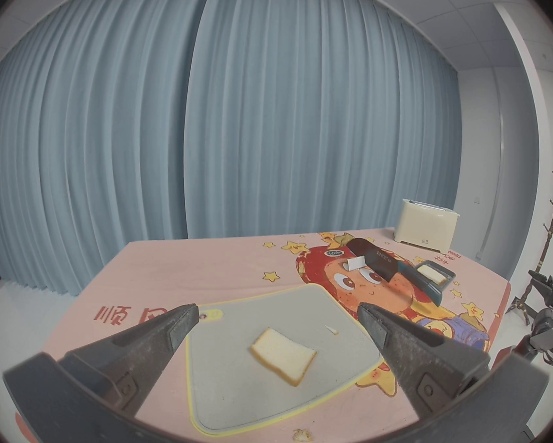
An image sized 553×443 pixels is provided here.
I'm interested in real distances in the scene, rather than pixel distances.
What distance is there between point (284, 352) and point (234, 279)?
0.194m

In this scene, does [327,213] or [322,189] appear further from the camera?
[327,213]

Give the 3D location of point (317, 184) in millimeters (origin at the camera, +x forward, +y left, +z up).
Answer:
(1084, -265, 238)

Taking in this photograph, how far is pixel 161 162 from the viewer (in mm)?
799

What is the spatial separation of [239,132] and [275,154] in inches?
9.75

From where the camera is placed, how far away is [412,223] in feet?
1.737

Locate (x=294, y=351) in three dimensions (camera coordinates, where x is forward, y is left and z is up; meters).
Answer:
(0.182, -0.024, -0.163)

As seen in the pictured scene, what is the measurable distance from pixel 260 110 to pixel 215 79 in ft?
1.072

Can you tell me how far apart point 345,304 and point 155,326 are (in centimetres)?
30.8

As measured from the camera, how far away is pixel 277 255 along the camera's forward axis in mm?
455

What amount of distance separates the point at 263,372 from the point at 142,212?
105.2 centimetres

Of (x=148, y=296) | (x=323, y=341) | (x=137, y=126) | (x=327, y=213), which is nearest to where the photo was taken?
(x=323, y=341)

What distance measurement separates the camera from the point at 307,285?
33.4 centimetres

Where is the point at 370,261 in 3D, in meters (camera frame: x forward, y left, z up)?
(0.393, -0.236, -0.099)

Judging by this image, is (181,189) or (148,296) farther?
(181,189)

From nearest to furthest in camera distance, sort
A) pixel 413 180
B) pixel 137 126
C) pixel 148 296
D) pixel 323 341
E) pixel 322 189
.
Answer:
pixel 323 341
pixel 148 296
pixel 137 126
pixel 322 189
pixel 413 180

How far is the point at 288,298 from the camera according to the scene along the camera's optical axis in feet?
0.964

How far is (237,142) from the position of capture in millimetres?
935

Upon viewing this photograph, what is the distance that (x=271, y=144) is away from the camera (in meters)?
0.947

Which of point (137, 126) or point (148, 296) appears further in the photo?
point (137, 126)

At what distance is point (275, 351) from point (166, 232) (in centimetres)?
98.9

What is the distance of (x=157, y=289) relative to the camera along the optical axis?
278 millimetres

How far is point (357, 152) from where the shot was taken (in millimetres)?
1131
